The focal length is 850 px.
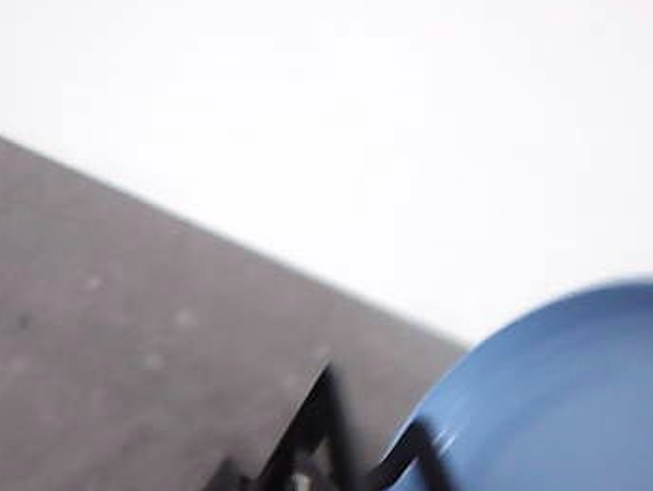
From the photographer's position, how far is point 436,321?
802 millimetres

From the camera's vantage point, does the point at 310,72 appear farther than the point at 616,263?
No

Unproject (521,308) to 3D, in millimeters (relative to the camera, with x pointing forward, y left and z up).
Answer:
(805, -180, -59)

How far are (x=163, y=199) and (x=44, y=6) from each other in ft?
0.592

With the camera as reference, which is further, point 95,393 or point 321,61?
point 321,61

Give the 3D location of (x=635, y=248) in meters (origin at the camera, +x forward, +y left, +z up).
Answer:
(0.790, -0.275, -0.003)

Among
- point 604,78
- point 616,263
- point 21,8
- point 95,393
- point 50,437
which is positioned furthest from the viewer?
point 616,263

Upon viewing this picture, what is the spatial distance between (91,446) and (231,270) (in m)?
0.308

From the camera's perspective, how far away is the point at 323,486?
11.4cm

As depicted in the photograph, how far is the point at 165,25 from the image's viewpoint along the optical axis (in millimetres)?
682

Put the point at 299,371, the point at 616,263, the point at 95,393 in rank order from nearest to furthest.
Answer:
the point at 95,393 < the point at 299,371 < the point at 616,263

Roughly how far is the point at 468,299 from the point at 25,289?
43.2cm

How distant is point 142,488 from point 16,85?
1.392 ft

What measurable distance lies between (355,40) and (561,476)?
417 mm

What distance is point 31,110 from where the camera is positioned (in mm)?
699

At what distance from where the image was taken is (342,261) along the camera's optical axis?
2.536 feet

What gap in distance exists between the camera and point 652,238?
2.586 feet

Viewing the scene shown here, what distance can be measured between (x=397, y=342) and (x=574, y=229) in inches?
7.56

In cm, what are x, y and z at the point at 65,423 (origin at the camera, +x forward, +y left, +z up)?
(39.8, 12.4, -8.5)

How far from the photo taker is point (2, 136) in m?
0.706

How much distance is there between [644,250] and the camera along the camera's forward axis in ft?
2.598

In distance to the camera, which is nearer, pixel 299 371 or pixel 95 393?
pixel 95 393

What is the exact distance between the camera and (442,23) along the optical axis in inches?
27.60
